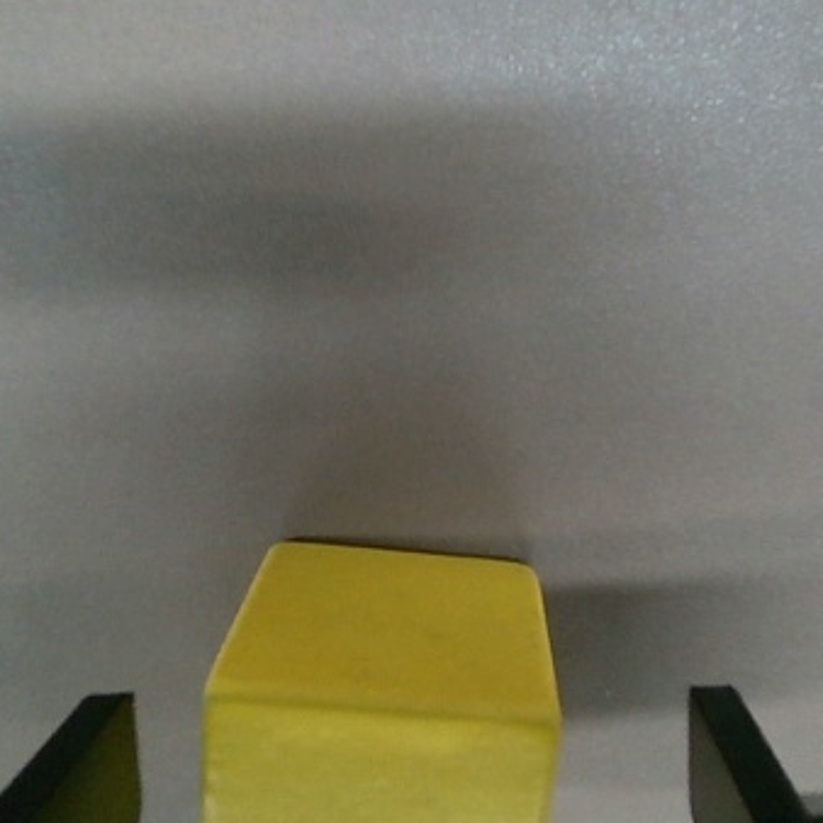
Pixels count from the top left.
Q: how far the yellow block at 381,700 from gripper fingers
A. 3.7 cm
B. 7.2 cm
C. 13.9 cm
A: A
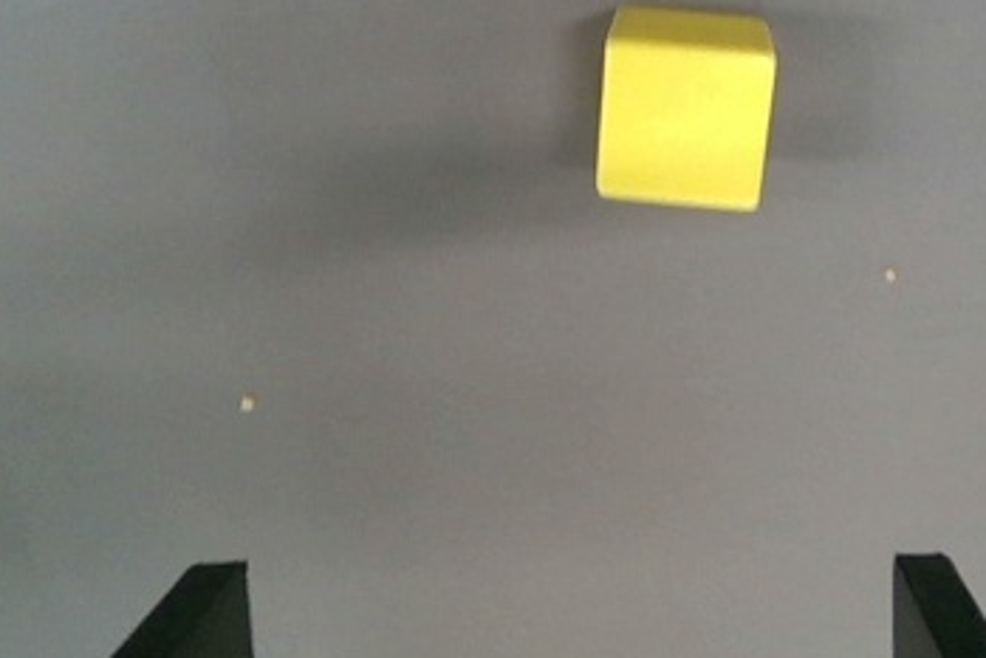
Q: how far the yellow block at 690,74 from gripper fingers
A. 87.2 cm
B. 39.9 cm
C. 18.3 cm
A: C
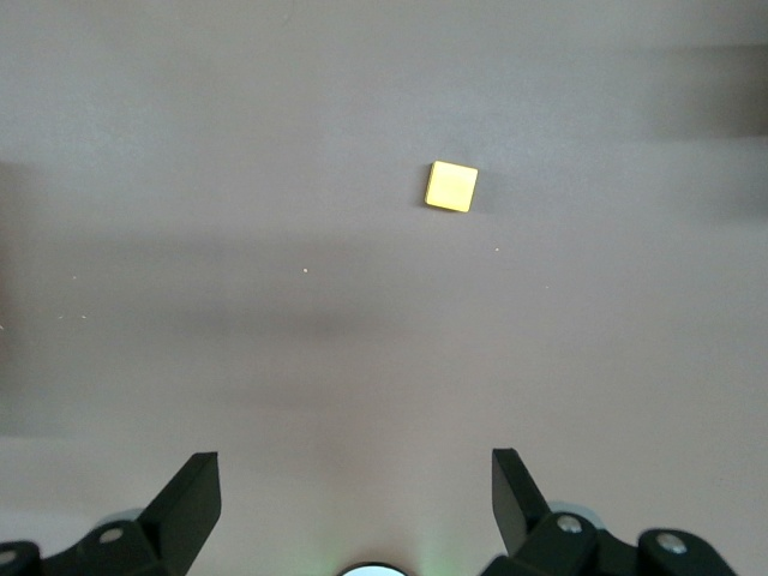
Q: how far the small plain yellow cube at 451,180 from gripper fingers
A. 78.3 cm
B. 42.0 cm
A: B
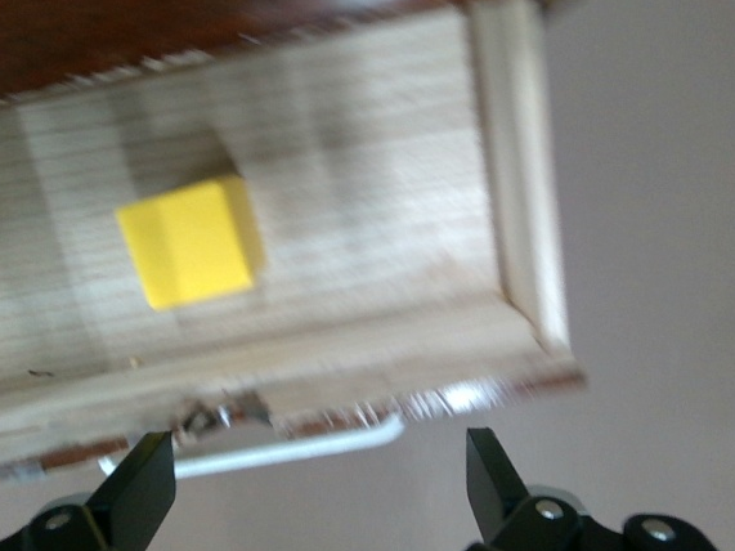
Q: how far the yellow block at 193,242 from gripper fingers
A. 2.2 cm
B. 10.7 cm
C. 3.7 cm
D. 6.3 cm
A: B
